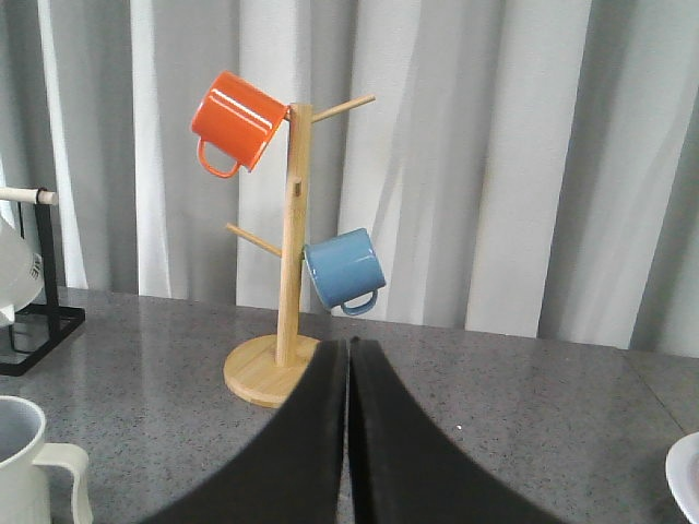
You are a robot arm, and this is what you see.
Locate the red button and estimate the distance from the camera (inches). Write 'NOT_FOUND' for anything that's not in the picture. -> NOT_FOUND
Would you say the point at <362, 121> sits under 12 inches away from the camera? -> no
depth from camera for the wooden mug tree
Give it in inches. No need to be exact. Write 'NOT_FOUND' for anything that's not in the picture. -> 22 inches
